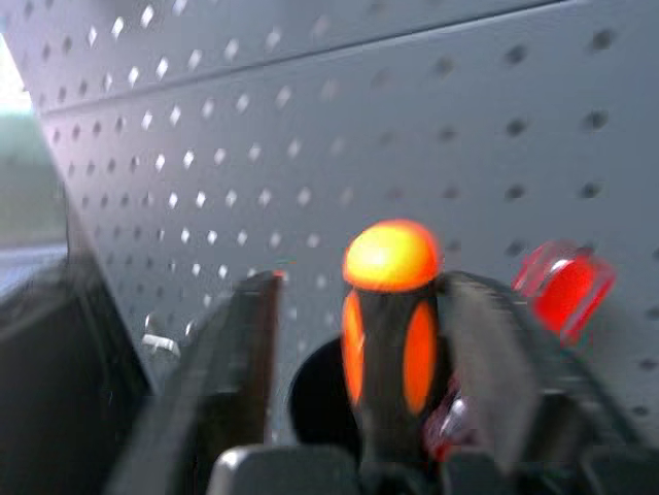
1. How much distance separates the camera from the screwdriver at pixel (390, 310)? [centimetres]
9.7 centimetres
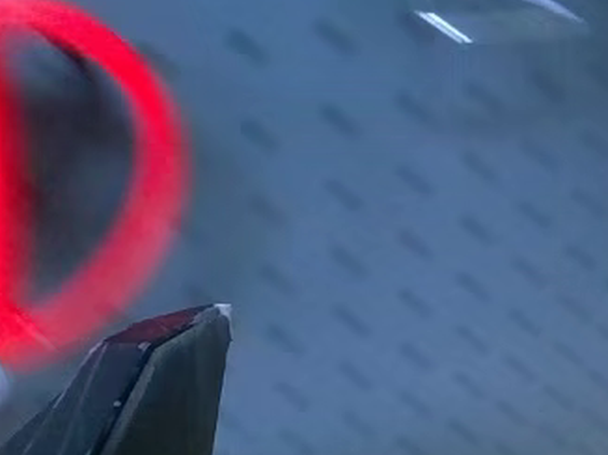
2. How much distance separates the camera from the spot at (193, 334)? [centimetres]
9.3 centimetres
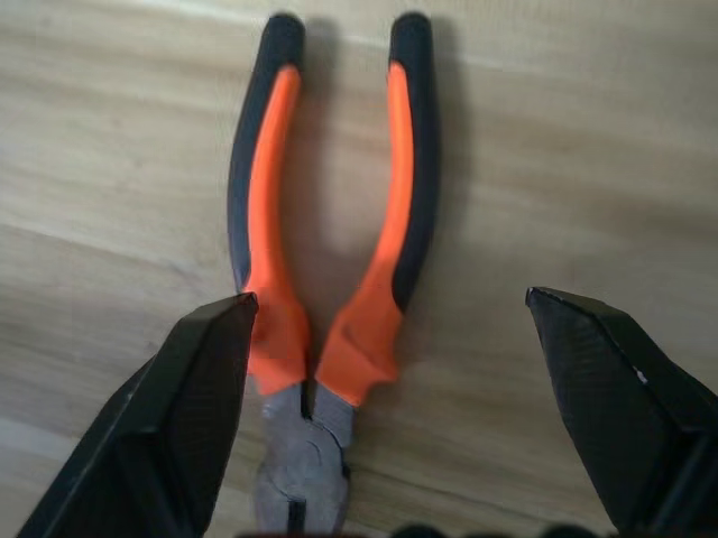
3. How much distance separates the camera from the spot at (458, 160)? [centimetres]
12.7 centimetres
